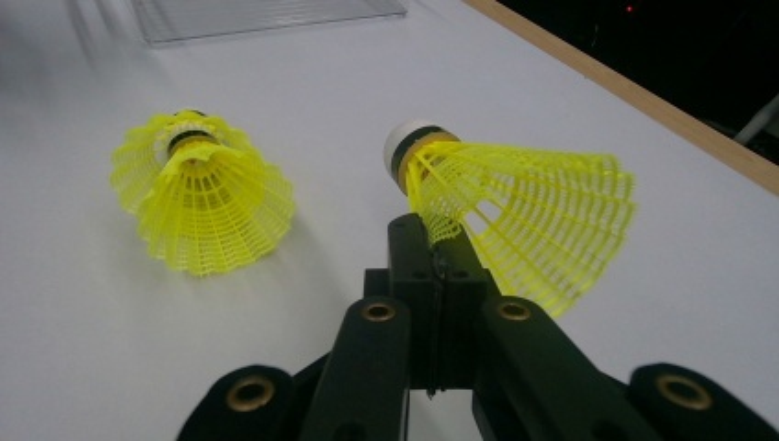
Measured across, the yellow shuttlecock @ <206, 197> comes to 60 millimetres.
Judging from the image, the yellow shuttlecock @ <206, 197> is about 87 millimetres long.
